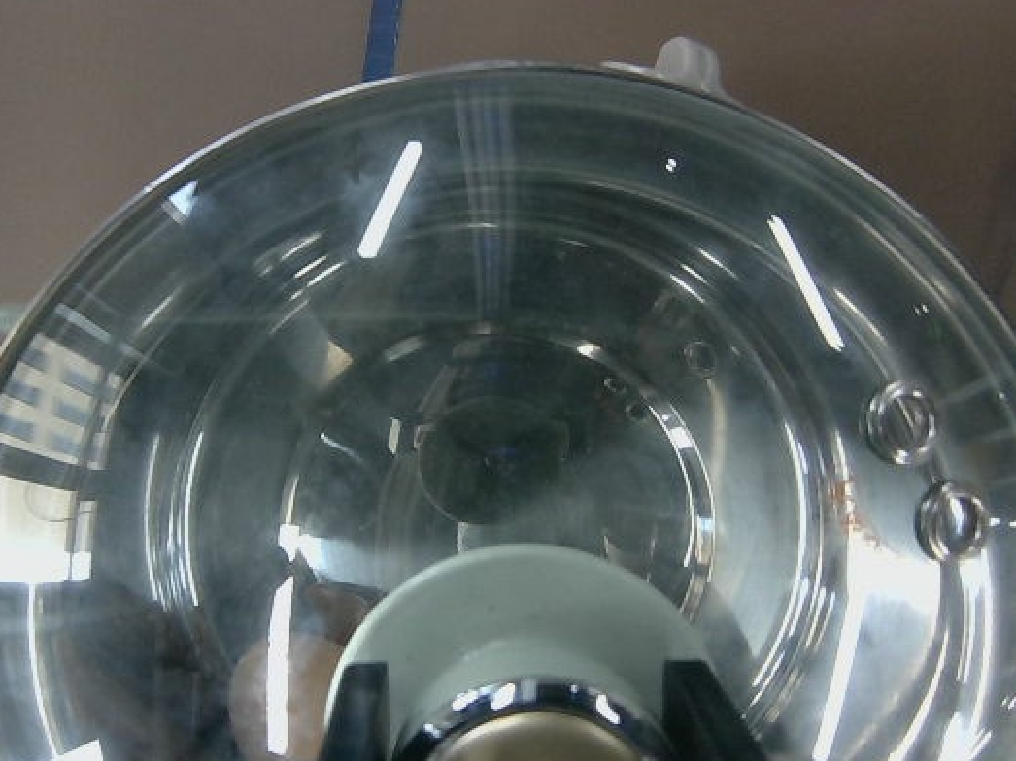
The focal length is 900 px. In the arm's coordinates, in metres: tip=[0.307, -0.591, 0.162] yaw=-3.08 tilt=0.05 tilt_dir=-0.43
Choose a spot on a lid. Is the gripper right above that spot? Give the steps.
Lid: pixel (438, 317)
Spot straight below the gripper: (525, 711)
Error right in the picture ~ -0.022 m
Error up in the picture ~ 0.069 m
Picture right, in the arm's axes = (cos(yaw), sin(yaw)) = (cos(-3.08), sin(-3.08)) = (-0.998, -0.062)
Picture up, in the arm's axes = (-sin(yaw), cos(yaw)) = (0.062, -0.998)
Move = error right * picture right + error up * picture up = -0.022 * (-0.998, -0.062) + 0.069 * (0.062, -0.998) = (0.026, -0.067) m
New position = tip + move = (0.307, -0.591) + (0.026, -0.067) = (0.333, -0.658) m
Length of the move = sqrt(0.026**2 + (-0.067)**2) = 0.072 m
Lined up (within 0.02 m)? 0.072 >= 0.02, so no
